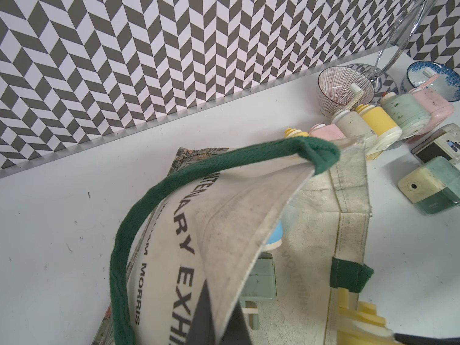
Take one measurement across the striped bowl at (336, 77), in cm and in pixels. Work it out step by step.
Physical size ≈ 12.8 cm
Opposite edges: (318, 96), (367, 78)
Apparent size = √((367 − 318)² + (96 − 78)²) = 52 px
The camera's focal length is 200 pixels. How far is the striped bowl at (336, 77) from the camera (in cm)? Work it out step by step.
Depth = focal length × physical size / apparent size = 200 × 12.8 / 52 = 49.2 cm
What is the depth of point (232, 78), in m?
0.510
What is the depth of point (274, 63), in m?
0.531
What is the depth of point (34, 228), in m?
0.378
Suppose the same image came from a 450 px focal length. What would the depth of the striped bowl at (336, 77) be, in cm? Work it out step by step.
Depth = focal length × physical size / apparent size = 450 × 12.8 / 52 = 110.8 cm
